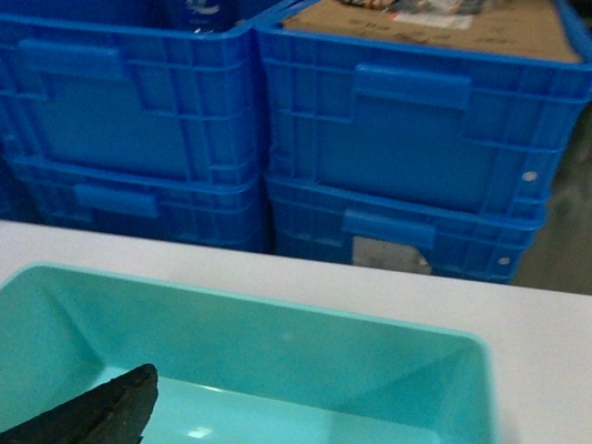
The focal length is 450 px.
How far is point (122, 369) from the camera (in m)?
0.348
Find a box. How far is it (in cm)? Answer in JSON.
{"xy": [322, 222], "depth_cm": 55.5}
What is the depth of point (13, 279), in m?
0.280
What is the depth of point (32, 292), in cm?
29.3
